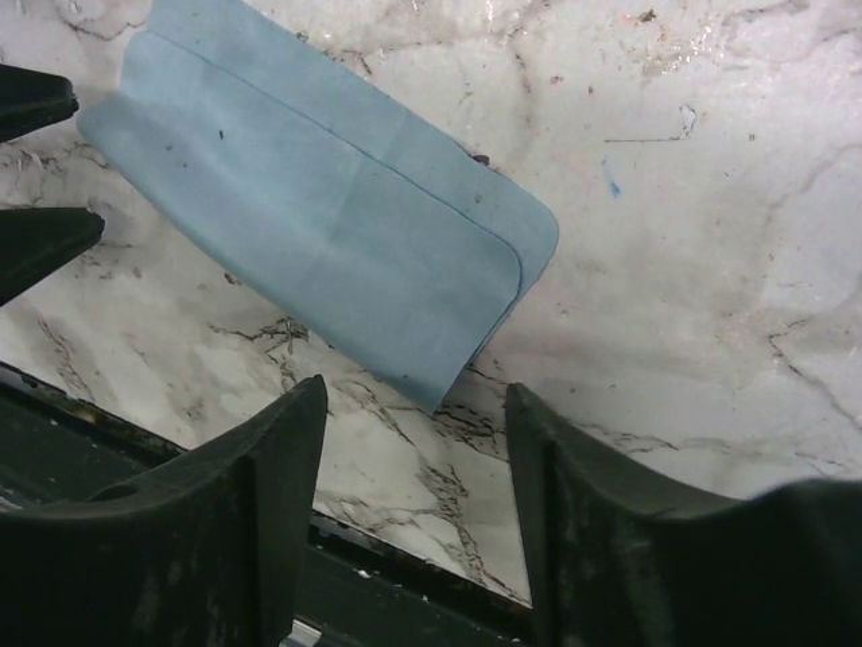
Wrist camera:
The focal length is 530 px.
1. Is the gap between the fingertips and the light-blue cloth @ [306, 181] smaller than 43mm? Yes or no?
No
